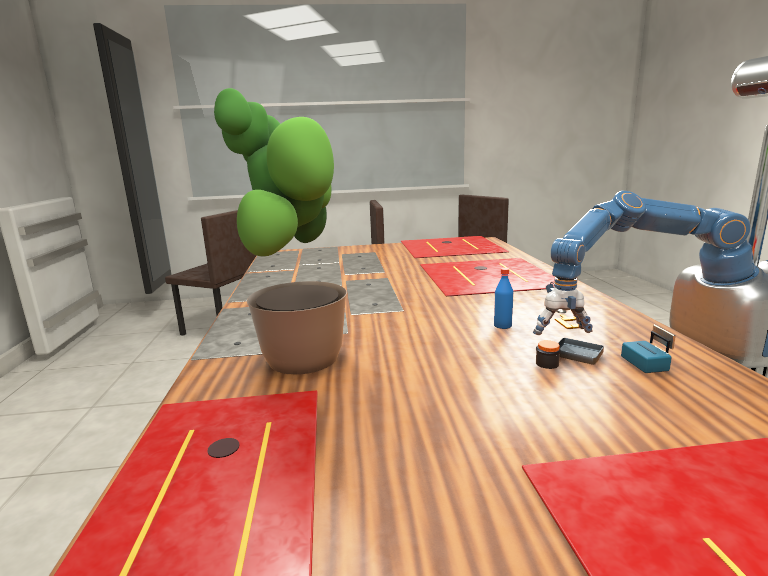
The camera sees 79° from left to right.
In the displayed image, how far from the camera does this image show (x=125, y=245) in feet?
14.77

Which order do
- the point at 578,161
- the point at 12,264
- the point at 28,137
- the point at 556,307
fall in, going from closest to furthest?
the point at 556,307, the point at 12,264, the point at 28,137, the point at 578,161

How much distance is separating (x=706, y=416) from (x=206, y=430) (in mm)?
1219

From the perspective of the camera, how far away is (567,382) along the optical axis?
1316mm

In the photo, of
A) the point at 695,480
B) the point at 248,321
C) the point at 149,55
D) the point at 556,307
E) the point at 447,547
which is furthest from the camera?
the point at 149,55

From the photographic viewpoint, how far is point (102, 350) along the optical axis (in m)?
3.53

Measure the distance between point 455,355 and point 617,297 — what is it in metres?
3.36

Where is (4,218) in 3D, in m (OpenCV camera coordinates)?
(-2.502, -0.458, 3.069)

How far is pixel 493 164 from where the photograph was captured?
4706 mm

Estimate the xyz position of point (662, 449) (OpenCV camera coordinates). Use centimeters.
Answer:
(60.2, 34.9, 100.7)

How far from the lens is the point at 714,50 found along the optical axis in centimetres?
372.2

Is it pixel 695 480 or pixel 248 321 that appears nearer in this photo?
pixel 695 480

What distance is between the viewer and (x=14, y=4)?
3678mm

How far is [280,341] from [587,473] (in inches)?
33.81

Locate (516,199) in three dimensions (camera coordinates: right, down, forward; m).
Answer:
(1.377, -0.920, 4.838)

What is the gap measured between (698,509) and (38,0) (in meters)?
5.36

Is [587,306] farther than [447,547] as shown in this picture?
Yes

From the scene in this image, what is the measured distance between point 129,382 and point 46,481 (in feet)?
3.10

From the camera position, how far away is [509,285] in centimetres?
167.3

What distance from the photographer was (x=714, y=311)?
4.924 feet

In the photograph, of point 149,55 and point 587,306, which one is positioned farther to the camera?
point 149,55

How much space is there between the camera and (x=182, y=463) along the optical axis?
1.02 m

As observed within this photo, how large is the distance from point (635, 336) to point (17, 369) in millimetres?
3832
